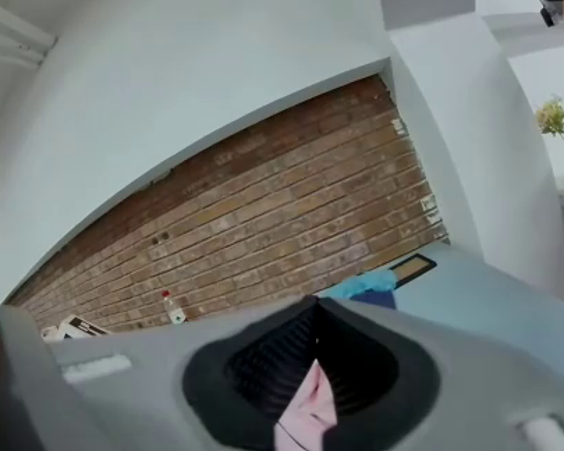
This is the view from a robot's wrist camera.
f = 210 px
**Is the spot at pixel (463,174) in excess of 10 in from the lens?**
yes

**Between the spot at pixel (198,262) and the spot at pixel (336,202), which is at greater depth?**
spot at pixel (198,262)

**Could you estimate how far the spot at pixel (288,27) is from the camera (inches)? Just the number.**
20.3

